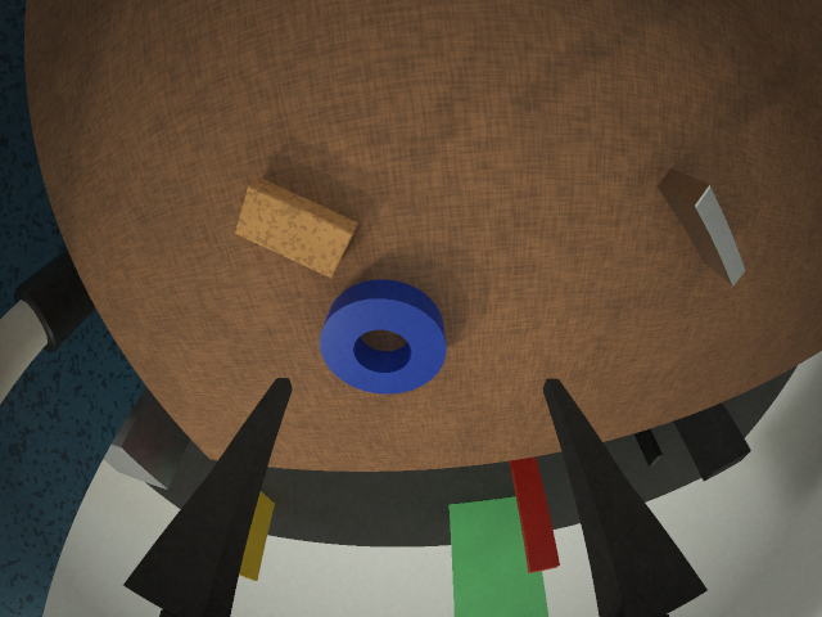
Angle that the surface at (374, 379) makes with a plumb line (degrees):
90 deg
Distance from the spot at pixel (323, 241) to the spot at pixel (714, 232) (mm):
202 mm
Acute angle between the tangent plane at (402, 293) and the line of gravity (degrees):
0 deg
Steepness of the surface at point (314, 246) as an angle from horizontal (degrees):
0 deg
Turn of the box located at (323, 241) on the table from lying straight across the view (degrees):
29 deg
